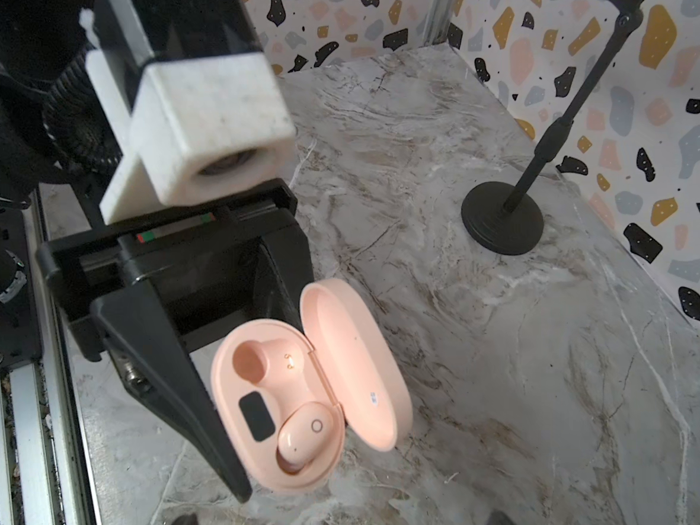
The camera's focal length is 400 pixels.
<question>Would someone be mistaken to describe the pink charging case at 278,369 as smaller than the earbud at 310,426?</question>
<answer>Yes</answer>
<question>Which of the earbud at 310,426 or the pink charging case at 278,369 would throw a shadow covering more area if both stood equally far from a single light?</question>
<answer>The pink charging case</answer>
